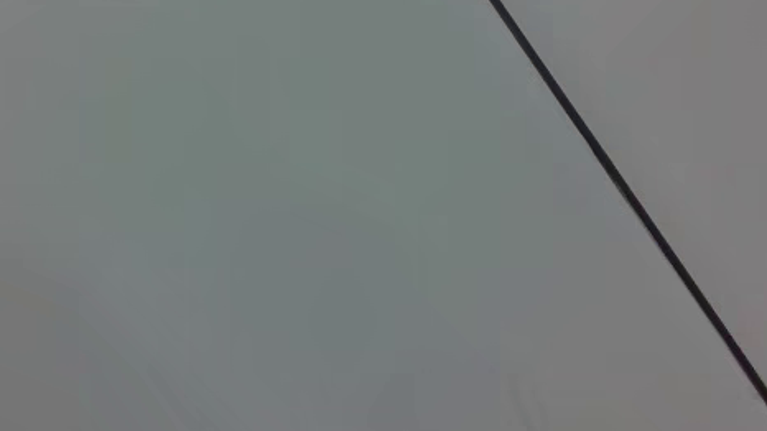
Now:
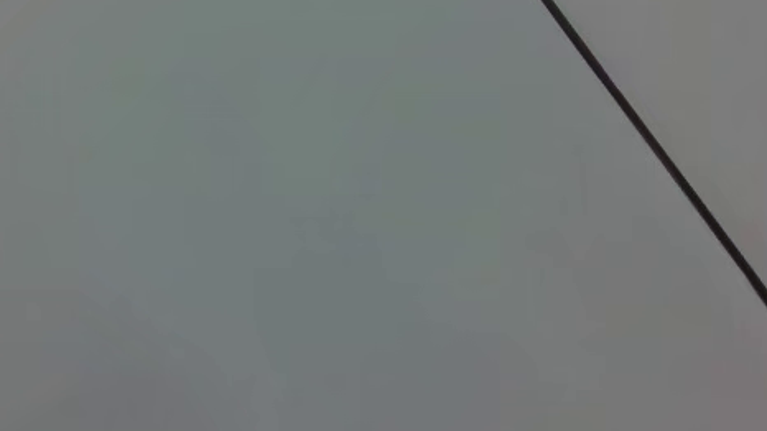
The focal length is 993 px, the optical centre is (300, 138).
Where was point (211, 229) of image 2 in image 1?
[80, 107]
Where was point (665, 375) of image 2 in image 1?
[512, 235]
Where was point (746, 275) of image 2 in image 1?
[587, 141]
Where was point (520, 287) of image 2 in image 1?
[382, 157]
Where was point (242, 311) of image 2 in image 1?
[113, 188]
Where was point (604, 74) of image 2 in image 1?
out of view
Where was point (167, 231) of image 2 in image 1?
[35, 110]
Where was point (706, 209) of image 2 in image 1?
[554, 80]
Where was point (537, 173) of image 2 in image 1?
[399, 48]
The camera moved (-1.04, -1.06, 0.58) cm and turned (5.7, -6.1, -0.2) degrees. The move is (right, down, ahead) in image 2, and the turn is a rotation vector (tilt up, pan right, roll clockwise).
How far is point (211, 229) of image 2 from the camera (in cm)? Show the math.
Same point in image 1: (80, 107)
Lens distortion: small
With the camera's turn undone = (80, 107) rotated by (-5.7, 6.1, 0.2) degrees = (188, 205)
Shift in y = 205 - 229 = -24 px
Pixels from centre = 205 - 138 = 67 px
Depth = (focal length * move down - pixels from centre * move ahead) / shift = (993 * (-1.06) - 67 * 0.58) / (-24) = (-1052.58 - 38.86) / (-24) = -1091.44 / (-24) = 45.5 cm
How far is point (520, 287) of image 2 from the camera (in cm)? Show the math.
Same point in image 1: (382, 157)
Lens distortion: small
With the camera's turn undone = (382, 157) rotated by (-5.7, 6.1, 0.2) degrees = (491, 258)
Shift in x = 491 - 520 = -29 px
Pixels from centre = 491 - 300 = 191 px
Depth = (focal length * move right - pixels from centre * move ahead) / shift = (993 * (-1.04) - 191 * 0.58) / (-29) = (-1032.72 - 110.78) / (-29) = -1143.5 / (-29) = 39.4 cm
